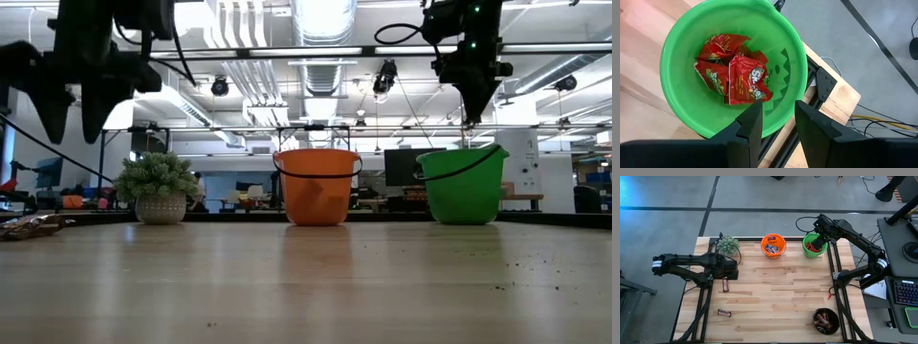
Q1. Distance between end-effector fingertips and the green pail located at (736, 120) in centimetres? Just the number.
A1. 4.3

